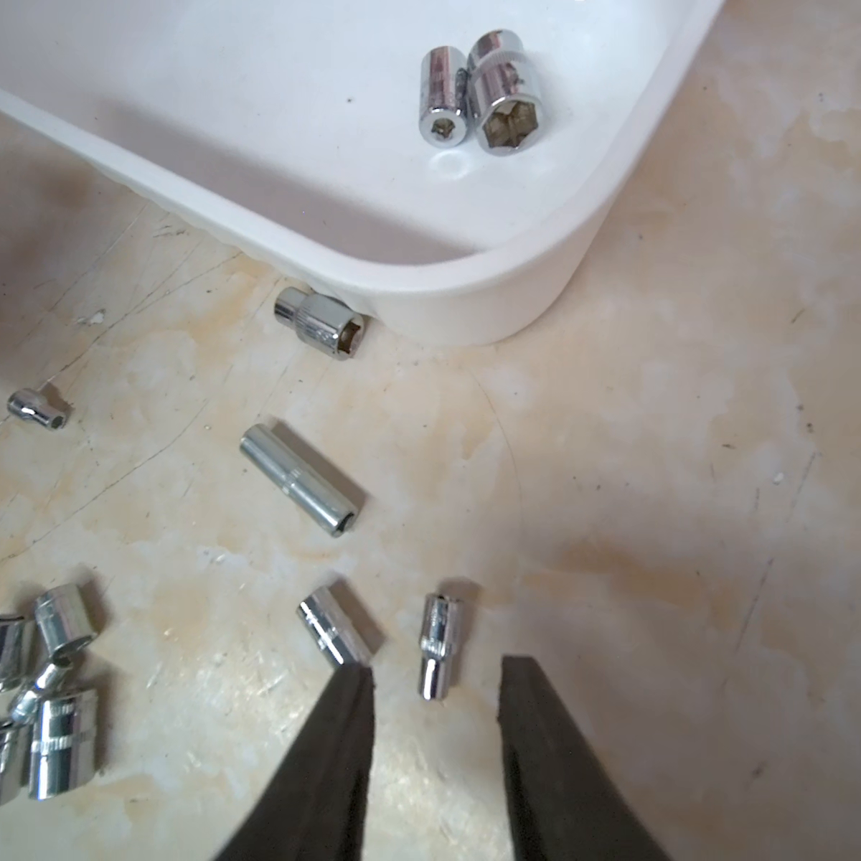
Q: By how much, and which way, is the slim socket @ (265,450) off to the side of the gripper? Use meters.
A: Left: 0.06 m.
Q: Which gripper-frame move puts the fingers right at the short socket @ (447,115)? Use meters.
A: Right: 0.01 m, then up: 0.10 m, then forward: 0.14 m.
Q: How far does the hand need to go straight ahead to be even with the slim socket @ (265,450)? Use meters.
A: 0.08 m.
